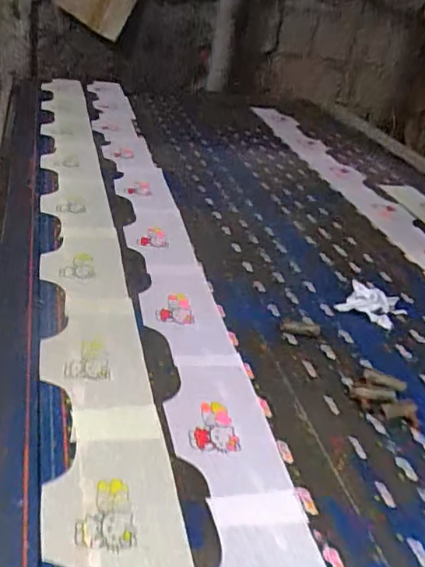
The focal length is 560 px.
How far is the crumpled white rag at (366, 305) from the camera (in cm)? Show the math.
Opposite edges: (333, 306), (406, 313)
Physical size ≈ 13.2 cm
Size in the image = √((406 - 333)² + (313 - 306)²) = 73 px
Distance = focal length · physical size / size in the image = 560 · 13.2 / 73 = 101.3 cm
